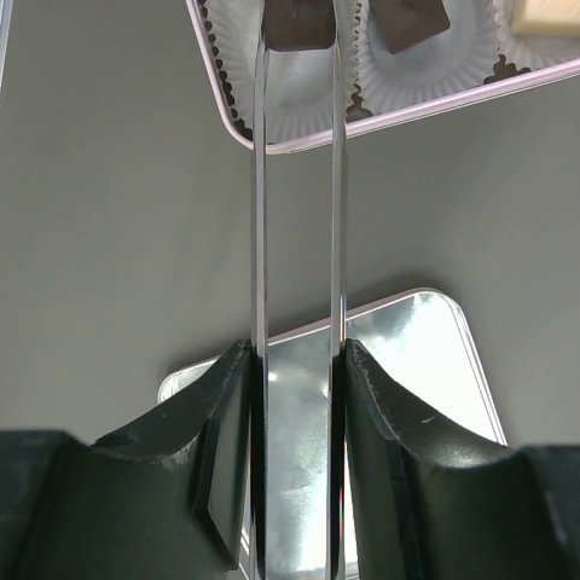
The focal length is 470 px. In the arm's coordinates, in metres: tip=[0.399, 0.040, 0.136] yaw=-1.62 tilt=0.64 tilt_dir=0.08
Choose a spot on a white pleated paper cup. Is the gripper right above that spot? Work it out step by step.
White pleated paper cup: at (451, 63)
Spot straight below the gripper: (321, 276)
Gap right in the picture ≈ 0.058 m
Gap up in the picture ≈ 0.102 m
Picture right, in the arm's axes = (cos(yaw), sin(yaw)) = (cos(-1.62), sin(-1.62)) = (-0.049, -0.999)
Picture up, in the arm's axes = (-sin(yaw), cos(yaw)) = (0.999, -0.049)
Move = gap right · picture right + gap up · picture up = 0.058 · (-0.049, -0.999) + 0.102 · (0.999, -0.049) = (0.099, -0.063) m
Target = tip + move = (0.399, 0.040) + (0.099, -0.063) = (0.498, -0.023) m
Length of the move = √(0.099² + (-0.063)²) = 0.117 m
Lined up (within 0.02 m)? 0.117 ≥ 0.02, so no
